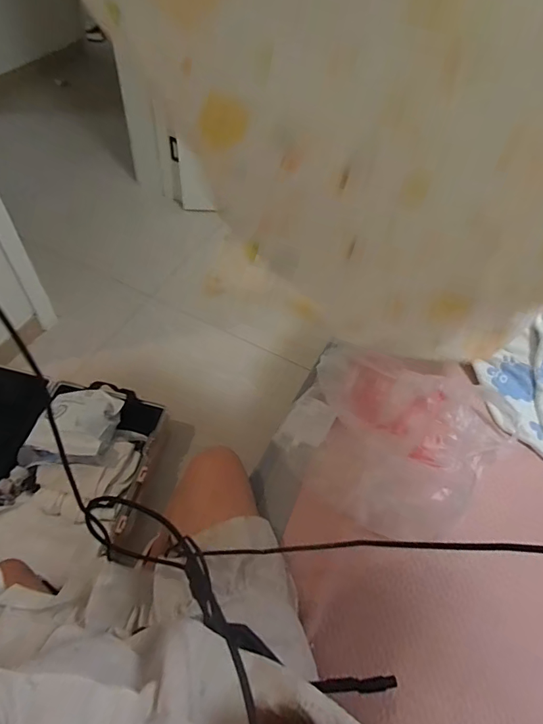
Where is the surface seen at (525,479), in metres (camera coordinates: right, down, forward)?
(0.408, 0.189, 0.717)

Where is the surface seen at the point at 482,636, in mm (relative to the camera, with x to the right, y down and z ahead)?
(277, 361, 588)

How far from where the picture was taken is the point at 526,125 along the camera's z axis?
419 mm

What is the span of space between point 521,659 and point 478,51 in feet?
2.27

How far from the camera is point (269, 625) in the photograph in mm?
563

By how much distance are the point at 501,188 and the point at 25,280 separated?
1385mm

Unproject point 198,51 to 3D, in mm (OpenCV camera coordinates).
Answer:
(-68, -288, 414)

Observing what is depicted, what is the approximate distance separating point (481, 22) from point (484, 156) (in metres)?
0.14

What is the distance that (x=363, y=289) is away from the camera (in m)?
0.73

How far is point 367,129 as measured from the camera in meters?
0.51

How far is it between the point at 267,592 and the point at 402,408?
367 mm

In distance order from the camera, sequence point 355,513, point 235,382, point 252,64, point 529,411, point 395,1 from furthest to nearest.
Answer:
1. point 235,382
2. point 529,411
3. point 355,513
4. point 252,64
5. point 395,1

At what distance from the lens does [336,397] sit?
770 mm

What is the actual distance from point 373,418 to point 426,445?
9.6cm

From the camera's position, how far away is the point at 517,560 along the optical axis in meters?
0.62

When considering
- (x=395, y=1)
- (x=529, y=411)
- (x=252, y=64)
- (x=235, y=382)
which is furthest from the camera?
(x=235, y=382)

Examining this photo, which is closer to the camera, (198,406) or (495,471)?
(495,471)

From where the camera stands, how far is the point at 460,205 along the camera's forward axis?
21.04 inches

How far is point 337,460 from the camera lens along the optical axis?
686mm

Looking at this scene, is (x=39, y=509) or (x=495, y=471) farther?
(x=39, y=509)

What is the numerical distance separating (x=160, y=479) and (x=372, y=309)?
2.596 ft

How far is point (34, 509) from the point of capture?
39.88 inches

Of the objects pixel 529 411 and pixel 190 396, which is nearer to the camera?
pixel 529 411
